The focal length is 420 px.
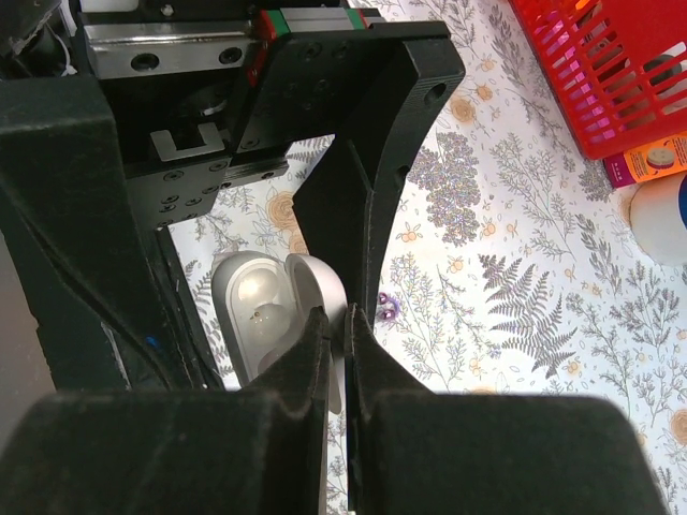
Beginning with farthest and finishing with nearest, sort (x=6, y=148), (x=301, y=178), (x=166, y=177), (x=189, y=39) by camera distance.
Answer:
(x=301, y=178) → (x=166, y=177) → (x=189, y=39) → (x=6, y=148)

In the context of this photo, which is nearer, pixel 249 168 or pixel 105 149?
pixel 105 149

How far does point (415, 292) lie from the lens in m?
0.446

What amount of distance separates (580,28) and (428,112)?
17.26 inches

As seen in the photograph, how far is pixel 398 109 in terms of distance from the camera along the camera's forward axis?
12.4 cm

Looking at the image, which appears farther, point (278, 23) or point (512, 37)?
point (512, 37)

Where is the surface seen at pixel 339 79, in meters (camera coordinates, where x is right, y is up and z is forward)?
(-0.001, 0.053, 0.123)

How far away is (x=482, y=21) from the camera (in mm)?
512

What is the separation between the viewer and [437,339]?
444mm

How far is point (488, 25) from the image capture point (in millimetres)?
513

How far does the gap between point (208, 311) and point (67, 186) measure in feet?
1.085

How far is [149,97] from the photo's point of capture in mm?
115

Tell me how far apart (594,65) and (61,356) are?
23.79 inches

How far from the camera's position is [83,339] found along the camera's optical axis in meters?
0.375

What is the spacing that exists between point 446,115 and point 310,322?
42.3cm

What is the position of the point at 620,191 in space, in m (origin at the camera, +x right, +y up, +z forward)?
(0.346, 0.088, 0.521)

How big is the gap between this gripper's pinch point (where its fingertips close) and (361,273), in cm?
2.1

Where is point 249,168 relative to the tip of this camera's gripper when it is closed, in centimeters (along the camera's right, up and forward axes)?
(-3.8, 5.8, 2.7)

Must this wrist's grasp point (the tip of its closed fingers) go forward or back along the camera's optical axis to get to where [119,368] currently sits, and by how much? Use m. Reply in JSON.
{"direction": "forward", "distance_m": 0.229}

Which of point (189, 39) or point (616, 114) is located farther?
point (616, 114)

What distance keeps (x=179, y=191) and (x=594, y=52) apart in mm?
484

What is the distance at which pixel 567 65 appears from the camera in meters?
0.480

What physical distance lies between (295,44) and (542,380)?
1.535 feet

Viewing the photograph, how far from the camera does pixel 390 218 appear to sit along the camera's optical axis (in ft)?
0.521

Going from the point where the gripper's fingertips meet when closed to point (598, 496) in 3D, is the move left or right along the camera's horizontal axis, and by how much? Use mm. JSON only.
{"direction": "right", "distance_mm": 19}

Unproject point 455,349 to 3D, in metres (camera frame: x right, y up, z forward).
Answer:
(0.119, -0.092, 0.447)

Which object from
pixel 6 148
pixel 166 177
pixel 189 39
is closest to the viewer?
pixel 6 148
